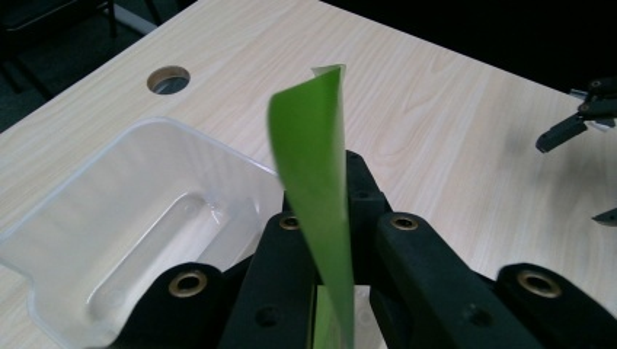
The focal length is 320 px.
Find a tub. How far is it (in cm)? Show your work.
Location: (88, 218)
Endpoints: (28, 301), (241, 155)
Size in the image = sqrt((241 - 28)^2 + (301 - 155)^2) = 258 px
True size: about 15.9 cm
Depth = focal length * true size / size in the image = 320 * 15.9 / 258 = 19.7 cm
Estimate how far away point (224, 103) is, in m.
0.361
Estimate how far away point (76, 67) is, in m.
1.277
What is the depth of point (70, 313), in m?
0.220
